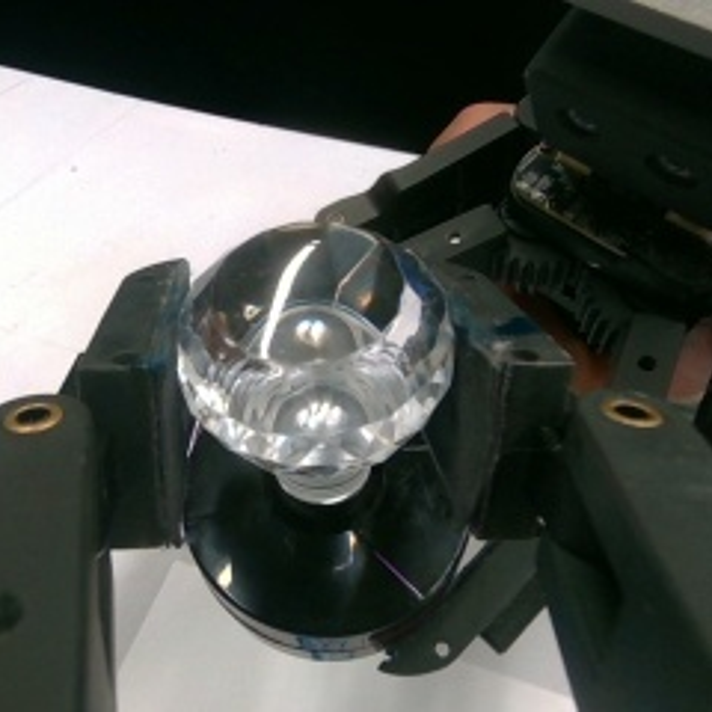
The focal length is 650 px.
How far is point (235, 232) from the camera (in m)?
0.382
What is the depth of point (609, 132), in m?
0.122
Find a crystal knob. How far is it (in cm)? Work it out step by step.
Position in the image: (315, 333)
Endpoints: (222, 440), (409, 253)
Size in pixels = √((409 - 222)² + (440 - 253)²) = 264 px
Physical size ≈ 3.7 cm
Distance = focal length × physical size / size in pixels = 650 × 3.7 / 264 = 9.1 cm
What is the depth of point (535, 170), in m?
0.150
